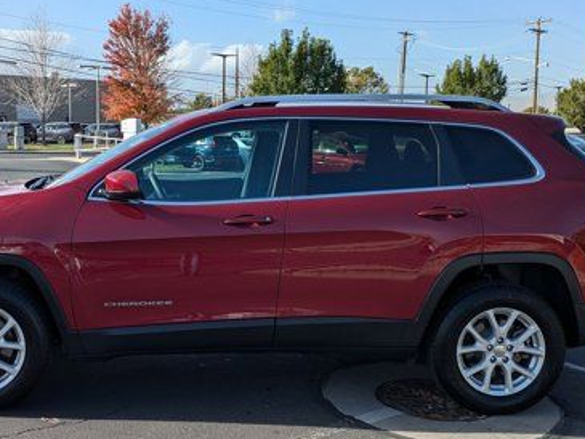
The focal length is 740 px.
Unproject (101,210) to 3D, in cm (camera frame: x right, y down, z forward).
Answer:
(-109, -5, 416)

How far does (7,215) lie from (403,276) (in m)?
2.31

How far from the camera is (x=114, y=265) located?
414cm

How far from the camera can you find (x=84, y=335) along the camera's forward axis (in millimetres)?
4207

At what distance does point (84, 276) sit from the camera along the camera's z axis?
414 cm

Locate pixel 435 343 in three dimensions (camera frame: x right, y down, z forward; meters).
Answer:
(0.84, 0.73, 4.46)

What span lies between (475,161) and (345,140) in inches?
31.9

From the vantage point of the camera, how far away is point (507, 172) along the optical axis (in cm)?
458

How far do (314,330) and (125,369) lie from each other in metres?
1.57

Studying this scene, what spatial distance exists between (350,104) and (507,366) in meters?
1.84

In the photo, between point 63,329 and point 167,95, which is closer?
point 63,329

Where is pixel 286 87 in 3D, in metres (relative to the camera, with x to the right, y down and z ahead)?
(-0.37, -7.35, 40.66)

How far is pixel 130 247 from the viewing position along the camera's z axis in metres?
4.13

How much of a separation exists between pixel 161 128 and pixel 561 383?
3.17 meters

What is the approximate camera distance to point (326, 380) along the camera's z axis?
5065 mm

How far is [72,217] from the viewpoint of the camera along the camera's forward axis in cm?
414

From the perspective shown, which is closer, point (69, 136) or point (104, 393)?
point (104, 393)

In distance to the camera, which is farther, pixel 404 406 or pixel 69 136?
pixel 69 136

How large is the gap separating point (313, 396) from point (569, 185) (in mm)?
2052

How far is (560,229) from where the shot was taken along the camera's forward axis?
14.7ft

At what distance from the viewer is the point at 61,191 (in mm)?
4209
